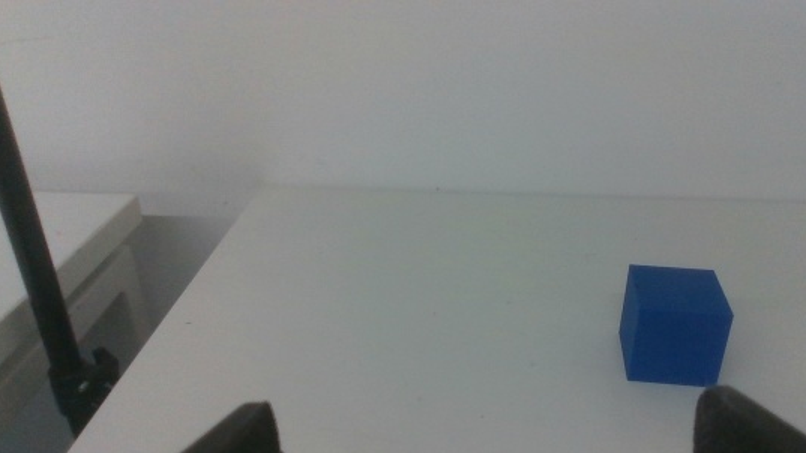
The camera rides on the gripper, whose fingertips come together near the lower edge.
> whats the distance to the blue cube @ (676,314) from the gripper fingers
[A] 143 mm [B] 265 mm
B
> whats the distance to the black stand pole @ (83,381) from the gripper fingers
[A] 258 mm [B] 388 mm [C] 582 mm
B
